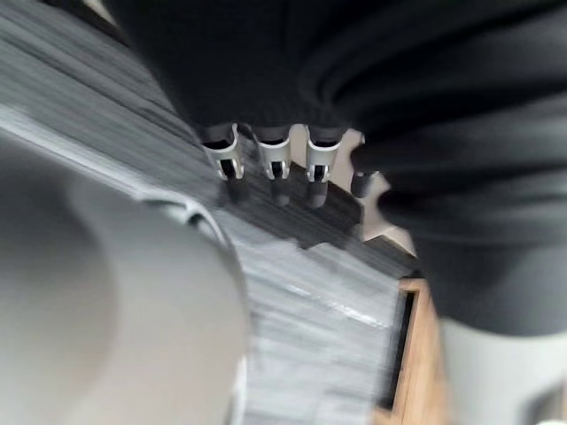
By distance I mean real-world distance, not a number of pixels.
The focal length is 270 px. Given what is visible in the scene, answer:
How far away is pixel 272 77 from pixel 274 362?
2.246 feet

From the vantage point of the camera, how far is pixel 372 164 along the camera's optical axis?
6.9cm

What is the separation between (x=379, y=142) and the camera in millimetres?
66

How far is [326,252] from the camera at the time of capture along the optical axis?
730 millimetres

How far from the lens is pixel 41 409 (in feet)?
0.308

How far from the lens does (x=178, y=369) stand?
5.03 inches

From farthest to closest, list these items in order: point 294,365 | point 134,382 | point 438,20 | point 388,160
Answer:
point 294,365
point 134,382
point 388,160
point 438,20

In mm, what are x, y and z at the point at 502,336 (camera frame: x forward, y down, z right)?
(74, 32, 58)

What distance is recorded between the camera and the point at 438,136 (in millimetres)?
54

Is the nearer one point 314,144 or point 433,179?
point 433,179

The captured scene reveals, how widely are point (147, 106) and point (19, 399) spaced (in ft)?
1.937

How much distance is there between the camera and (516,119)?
4.8 centimetres

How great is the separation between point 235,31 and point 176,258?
0.385ft

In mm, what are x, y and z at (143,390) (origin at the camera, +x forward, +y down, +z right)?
(116, 73, -64)

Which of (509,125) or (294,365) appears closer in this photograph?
(509,125)

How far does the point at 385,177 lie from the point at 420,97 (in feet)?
0.072

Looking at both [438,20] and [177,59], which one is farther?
[177,59]

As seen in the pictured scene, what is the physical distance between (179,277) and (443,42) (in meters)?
0.142

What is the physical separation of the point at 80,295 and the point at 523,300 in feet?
0.501

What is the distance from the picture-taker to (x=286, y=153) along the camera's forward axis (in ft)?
0.519

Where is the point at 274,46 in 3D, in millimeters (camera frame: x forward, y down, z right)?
(61, -39, -4)

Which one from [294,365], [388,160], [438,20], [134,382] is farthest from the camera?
[294,365]

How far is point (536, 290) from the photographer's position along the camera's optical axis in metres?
0.063
